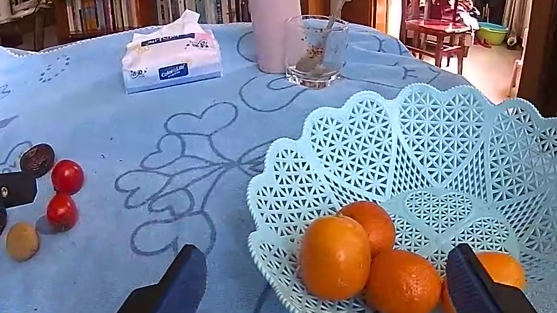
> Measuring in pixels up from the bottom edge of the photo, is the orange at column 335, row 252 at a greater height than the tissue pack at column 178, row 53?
no
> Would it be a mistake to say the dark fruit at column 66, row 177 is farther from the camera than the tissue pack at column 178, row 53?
yes
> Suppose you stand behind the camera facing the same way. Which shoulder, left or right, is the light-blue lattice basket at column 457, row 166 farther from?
left
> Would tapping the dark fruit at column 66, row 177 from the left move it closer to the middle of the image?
yes
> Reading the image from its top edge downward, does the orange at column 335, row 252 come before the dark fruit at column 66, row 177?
no
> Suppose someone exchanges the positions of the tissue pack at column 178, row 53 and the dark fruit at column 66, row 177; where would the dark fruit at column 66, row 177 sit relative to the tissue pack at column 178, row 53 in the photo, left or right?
right
